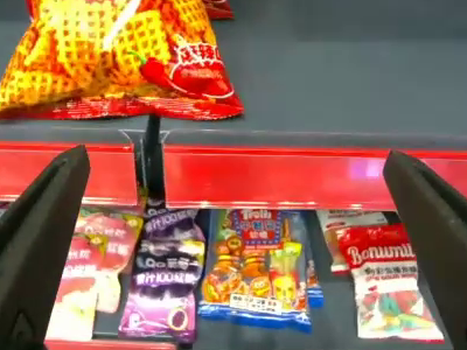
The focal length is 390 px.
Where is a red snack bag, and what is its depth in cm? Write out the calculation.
Position in the image: (394, 315)
Edges: (377, 226), (400, 337)
Apparent size = √((400 − 377)² + (337 − 226)²) = 113 px
True size ≈ 14.2 cm
Depth = focal length × true size / apparent size = 390 × 14.2 / 113 = 49.0 cm
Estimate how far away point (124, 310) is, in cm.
48.7
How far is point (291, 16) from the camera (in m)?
0.292
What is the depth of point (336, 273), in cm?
52.4
